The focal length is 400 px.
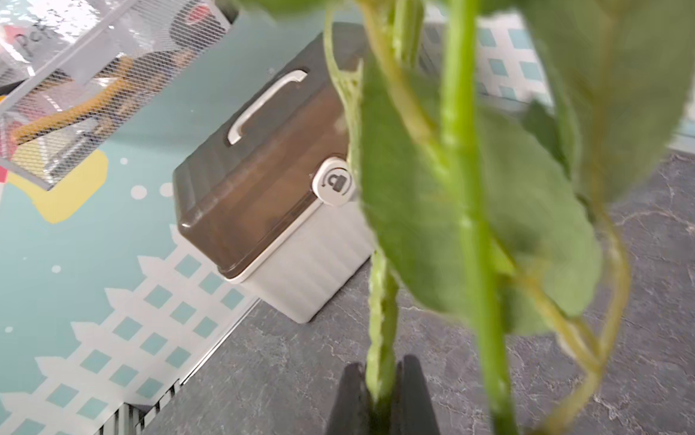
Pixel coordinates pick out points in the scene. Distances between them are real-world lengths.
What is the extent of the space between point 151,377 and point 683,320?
2.420 ft

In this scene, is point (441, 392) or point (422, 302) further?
point (441, 392)

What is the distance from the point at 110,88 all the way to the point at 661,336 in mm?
548

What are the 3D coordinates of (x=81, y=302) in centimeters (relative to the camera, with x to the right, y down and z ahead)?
(-38.3, 11.0, 62.8)

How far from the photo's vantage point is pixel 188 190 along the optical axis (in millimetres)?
485

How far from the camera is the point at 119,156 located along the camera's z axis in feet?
1.89

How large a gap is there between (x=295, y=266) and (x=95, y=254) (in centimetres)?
31.6

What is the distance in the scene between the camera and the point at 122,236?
24.39 inches

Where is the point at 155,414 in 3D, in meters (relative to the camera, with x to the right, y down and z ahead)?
(-0.293, 0.279, 0.682)

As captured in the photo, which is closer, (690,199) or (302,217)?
(690,199)

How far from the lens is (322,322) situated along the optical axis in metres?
0.55

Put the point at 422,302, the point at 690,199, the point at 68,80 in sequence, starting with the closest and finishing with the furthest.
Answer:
the point at 422,302
the point at 690,199
the point at 68,80

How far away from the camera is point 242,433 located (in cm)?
53.0

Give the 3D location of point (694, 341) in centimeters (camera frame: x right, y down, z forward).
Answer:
(26.7, 8.8, 30.4)

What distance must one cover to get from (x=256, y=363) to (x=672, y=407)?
467 millimetres

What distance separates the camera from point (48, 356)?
2.084ft

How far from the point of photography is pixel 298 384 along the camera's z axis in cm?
51.9

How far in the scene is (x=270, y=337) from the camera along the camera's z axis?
23.54 inches

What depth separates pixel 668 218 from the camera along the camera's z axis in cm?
35.8

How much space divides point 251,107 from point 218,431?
0.39m

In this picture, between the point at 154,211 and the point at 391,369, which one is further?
the point at 154,211

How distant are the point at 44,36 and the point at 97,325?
39.5 cm

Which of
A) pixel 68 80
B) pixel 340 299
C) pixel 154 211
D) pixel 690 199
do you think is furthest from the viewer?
pixel 154 211
